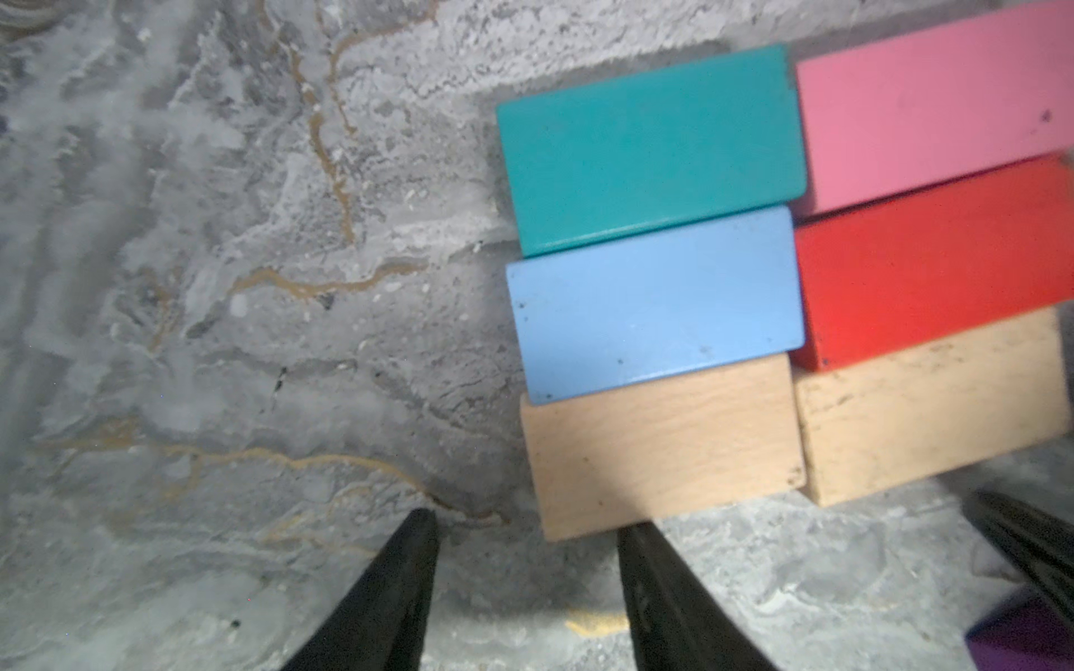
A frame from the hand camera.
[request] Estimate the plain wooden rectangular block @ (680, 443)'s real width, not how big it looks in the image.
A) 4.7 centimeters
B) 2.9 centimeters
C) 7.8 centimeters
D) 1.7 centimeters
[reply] B)
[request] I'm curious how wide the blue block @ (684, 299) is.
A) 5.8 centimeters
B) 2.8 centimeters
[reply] B)
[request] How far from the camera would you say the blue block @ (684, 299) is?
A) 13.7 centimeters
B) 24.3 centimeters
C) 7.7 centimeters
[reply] C)
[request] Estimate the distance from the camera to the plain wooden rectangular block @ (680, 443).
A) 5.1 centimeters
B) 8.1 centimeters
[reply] B)
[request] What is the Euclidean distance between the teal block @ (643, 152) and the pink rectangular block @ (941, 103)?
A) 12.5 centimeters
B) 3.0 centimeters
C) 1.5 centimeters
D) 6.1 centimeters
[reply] D)
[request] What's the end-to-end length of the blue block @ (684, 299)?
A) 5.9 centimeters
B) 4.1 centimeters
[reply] A)
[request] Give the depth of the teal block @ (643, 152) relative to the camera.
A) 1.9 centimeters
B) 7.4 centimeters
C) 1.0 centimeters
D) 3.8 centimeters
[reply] B)
